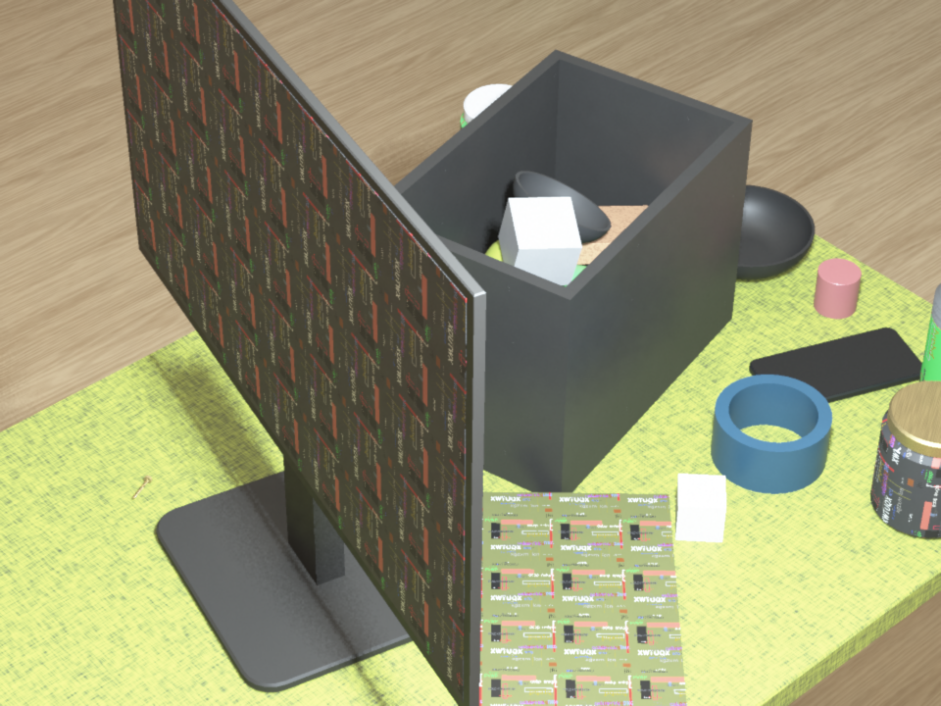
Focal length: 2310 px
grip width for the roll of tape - 10 centimetres
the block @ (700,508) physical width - 4 centimetres
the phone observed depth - 206 centimetres
